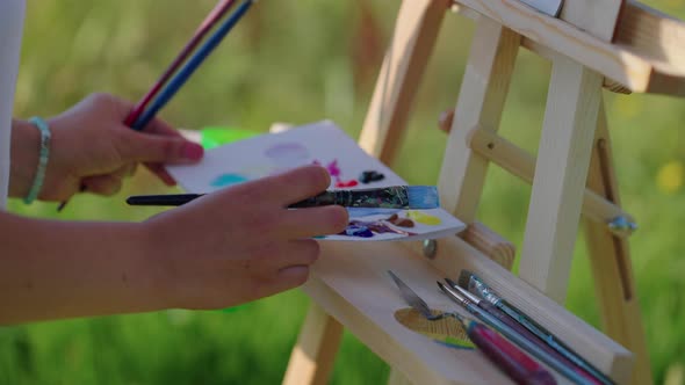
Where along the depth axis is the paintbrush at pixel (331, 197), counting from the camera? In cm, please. 93.8 cm.
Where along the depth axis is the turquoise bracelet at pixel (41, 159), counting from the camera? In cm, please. 107.7 cm.
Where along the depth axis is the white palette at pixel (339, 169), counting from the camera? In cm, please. 107.1 cm.
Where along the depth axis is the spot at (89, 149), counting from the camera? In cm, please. 109.2 cm.
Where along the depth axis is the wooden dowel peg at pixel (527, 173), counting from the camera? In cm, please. 101.7 cm.
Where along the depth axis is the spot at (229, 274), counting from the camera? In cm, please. 88.1 cm.
